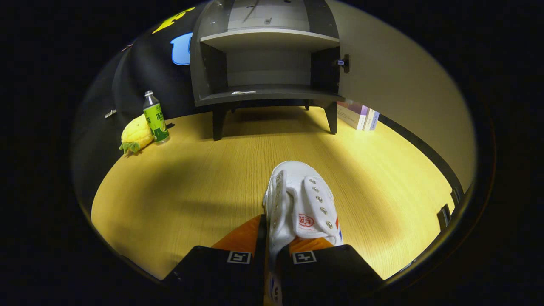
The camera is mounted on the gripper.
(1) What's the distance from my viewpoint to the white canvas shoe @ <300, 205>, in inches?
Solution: 4.8
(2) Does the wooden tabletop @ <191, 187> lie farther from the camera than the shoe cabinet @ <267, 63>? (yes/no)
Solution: no
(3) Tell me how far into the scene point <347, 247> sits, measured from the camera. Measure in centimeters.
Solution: 6.3
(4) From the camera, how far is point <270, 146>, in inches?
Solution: 12.2
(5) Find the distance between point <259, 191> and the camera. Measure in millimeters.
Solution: 208
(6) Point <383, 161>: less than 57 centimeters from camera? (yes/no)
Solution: yes
